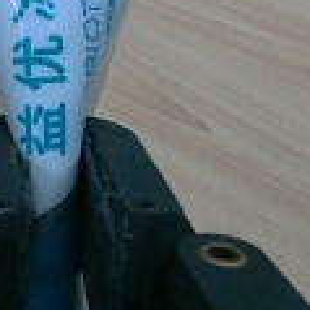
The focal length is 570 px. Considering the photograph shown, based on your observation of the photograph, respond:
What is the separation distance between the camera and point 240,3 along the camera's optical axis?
38.0 centimetres

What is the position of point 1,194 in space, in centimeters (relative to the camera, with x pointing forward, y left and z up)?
(7.7, 2.1, -0.6)

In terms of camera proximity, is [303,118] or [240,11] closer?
[303,118]

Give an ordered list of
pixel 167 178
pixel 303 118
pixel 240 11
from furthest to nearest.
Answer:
pixel 240 11
pixel 303 118
pixel 167 178

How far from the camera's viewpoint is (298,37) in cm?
37.4

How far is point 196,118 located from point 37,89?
0.815ft

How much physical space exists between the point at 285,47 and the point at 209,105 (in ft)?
0.215

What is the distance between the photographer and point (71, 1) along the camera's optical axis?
0.086m

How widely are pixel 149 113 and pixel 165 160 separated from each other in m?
0.030

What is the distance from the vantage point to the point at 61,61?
0.289ft

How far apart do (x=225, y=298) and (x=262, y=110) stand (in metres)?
0.284

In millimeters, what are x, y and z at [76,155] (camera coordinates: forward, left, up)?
(94, 13, 0)

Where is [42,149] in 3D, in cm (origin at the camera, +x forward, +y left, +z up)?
(9.1, 1.8, 0.1)

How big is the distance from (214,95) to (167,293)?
0.885ft

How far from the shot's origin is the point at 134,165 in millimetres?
89

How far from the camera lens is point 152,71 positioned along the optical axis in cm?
34.3

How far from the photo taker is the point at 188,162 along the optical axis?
31.8 centimetres

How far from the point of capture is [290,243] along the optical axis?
308mm

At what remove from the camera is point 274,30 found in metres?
0.374

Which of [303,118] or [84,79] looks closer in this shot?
[84,79]

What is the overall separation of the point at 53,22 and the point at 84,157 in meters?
0.023

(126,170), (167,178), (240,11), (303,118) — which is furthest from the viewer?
(240,11)
